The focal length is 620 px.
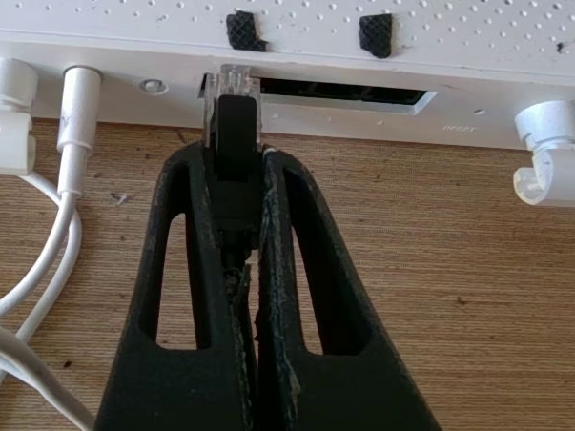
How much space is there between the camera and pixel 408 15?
5.79 inches

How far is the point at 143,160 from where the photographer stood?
15.5cm

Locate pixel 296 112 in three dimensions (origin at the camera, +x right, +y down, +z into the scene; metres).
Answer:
(0.002, -0.026, 0.156)

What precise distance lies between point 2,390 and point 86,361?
19 millimetres

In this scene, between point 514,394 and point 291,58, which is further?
point 514,394

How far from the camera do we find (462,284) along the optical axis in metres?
0.17

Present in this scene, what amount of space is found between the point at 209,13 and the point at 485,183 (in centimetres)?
9.1

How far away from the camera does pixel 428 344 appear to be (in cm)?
15.8

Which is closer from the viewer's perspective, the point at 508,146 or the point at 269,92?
the point at 269,92

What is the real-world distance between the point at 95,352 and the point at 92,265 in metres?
0.02

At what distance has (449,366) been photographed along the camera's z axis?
0.16 meters

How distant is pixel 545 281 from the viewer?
0.567ft

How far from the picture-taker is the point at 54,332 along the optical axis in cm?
13.4

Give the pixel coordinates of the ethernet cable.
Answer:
(232, 116)

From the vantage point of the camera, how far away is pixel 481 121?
0.547 feet

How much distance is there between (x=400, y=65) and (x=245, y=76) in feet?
0.12

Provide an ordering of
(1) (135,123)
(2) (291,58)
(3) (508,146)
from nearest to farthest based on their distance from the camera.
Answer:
(2) (291,58), (1) (135,123), (3) (508,146)

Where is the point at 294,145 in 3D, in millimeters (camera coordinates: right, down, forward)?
(1, -19, 168)
